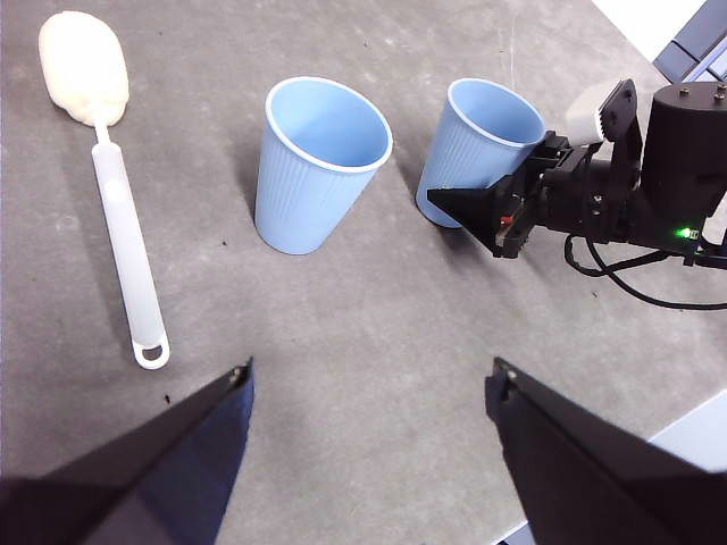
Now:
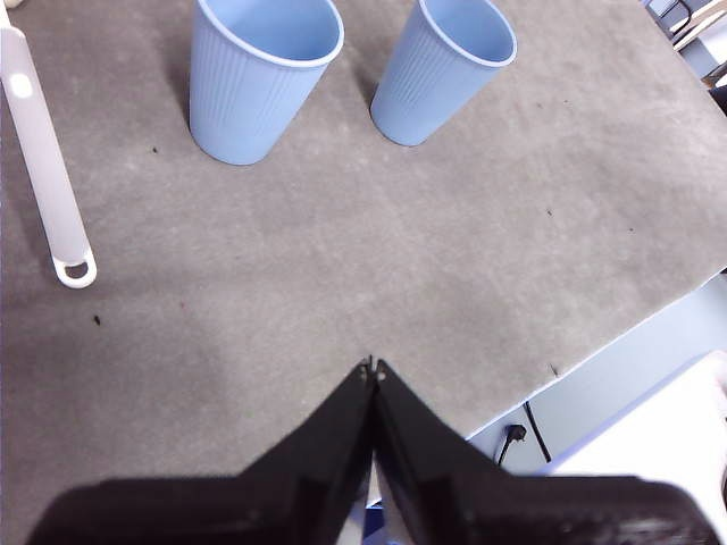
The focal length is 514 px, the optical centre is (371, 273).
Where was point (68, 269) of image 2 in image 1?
[145, 352]
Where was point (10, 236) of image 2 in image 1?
[97, 322]
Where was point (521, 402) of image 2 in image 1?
hidden
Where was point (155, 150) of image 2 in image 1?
[224, 243]
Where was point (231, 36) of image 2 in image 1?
[295, 149]
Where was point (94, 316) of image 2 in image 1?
[165, 395]
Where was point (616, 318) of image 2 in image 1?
[670, 402]
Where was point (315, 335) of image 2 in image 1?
[364, 416]
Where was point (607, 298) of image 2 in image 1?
[659, 381]
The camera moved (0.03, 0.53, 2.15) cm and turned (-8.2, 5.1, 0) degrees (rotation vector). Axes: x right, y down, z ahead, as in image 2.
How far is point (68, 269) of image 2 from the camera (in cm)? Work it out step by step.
Match in image 1: (145, 352)
Lens distortion: small
With the camera's turn undone = (145, 352) rotated by (8.2, -5.1, 0) degrees = (91, 280)
Parallax in x = 91 - 68 = 23 px
Pixels from centre = 91 - 371 = -280 px
Depth = (focal length * move right - pixels from centre * move ahead) / parallax = (514 * 0.03 - (-280) * 2.15) / 23 = (15.42 - (-602)) / 23 = 617.42 / 23 = 26.8 cm
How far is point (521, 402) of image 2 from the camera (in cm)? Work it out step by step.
Match in image 1: hidden, so can't triangulate
Depth ≈ 37.9 cm
